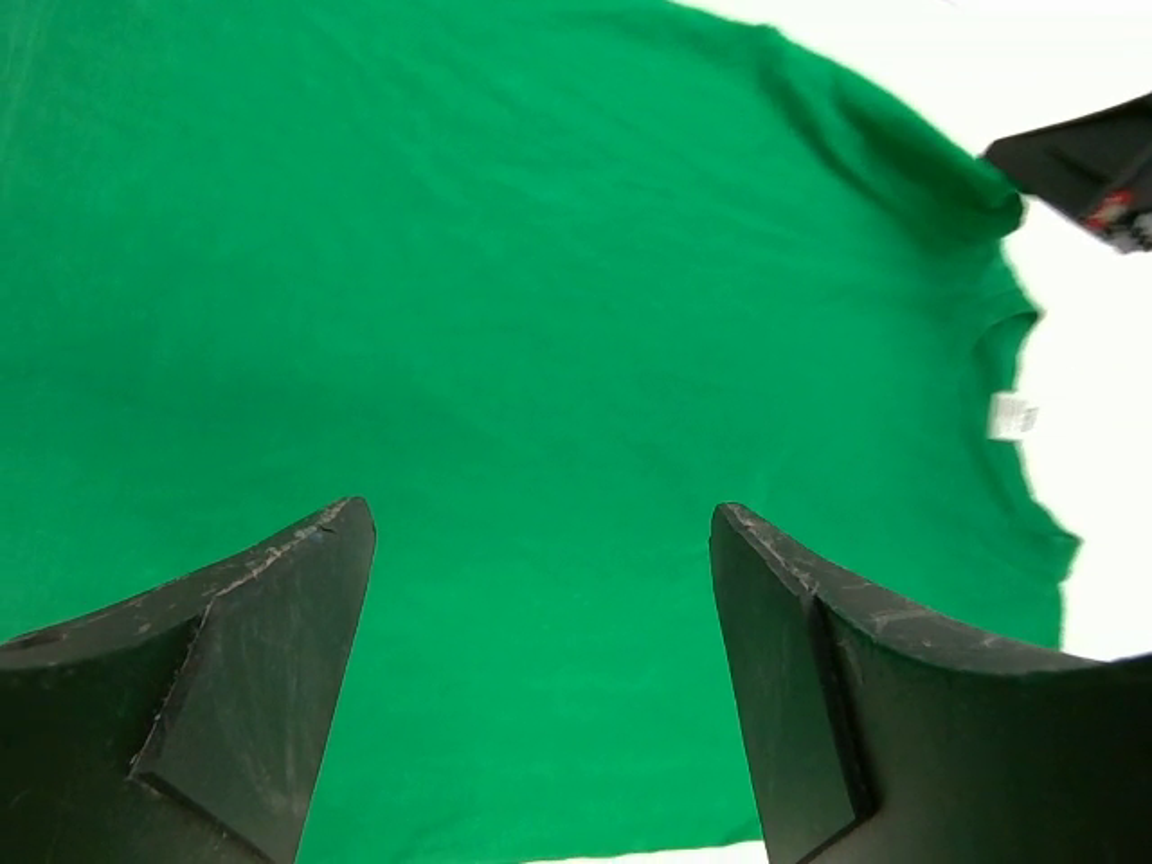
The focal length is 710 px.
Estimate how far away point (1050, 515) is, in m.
0.46
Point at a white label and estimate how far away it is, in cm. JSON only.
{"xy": [1014, 413], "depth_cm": 46.8}
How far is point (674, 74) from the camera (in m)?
0.42
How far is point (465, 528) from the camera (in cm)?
31.2
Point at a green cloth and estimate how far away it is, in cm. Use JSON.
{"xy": [553, 278], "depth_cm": 35.5}
